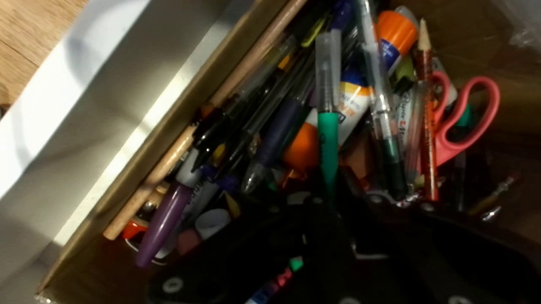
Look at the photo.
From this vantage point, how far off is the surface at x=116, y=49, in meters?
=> The depth is 0.11 m.
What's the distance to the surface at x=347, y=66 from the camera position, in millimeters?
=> It's roughly 169 mm from the lens.
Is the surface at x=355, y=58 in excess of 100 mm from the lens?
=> yes
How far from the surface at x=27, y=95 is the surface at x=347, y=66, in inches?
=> Straight line: 6 in.
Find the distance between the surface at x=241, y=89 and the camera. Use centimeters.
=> About 15 cm.
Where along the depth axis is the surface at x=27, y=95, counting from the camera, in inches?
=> That's 4 in.
